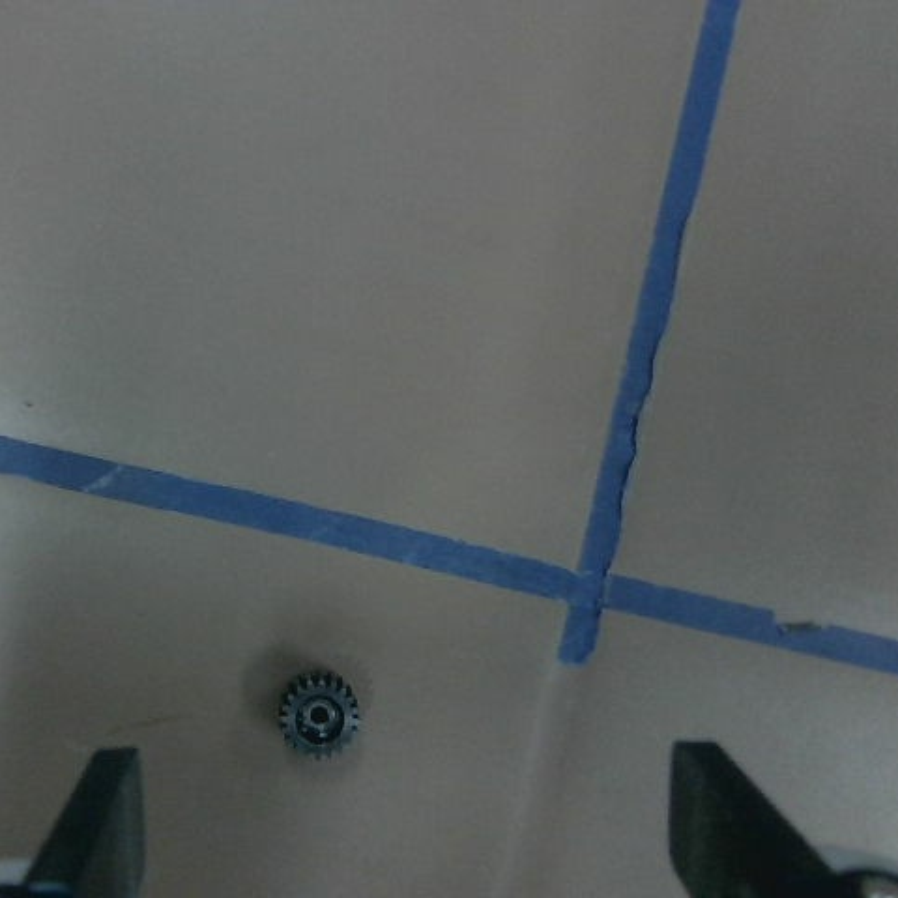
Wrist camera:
Which way should the end effector shift to line up with the toothed gear, left or right?
Left.

